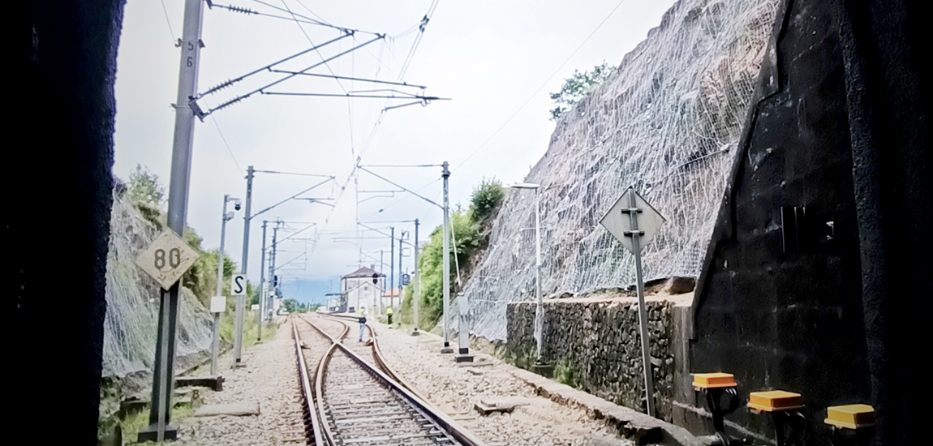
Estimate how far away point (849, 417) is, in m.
4.027
